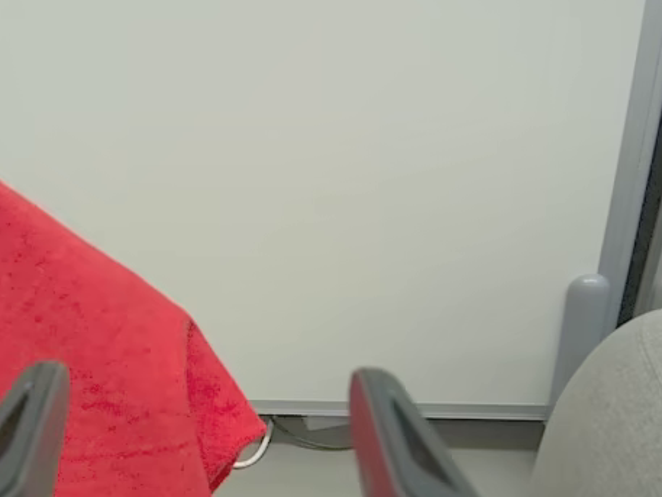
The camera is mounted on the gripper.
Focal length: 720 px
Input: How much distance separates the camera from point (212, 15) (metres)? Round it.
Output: 0.66
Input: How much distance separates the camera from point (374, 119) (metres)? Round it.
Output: 0.70
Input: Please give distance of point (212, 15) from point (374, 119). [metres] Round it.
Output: 0.18
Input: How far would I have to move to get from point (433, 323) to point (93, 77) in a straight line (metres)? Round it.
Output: 0.43
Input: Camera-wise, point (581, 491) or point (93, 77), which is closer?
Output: point (581, 491)
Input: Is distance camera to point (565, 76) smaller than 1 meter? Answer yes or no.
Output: Yes.
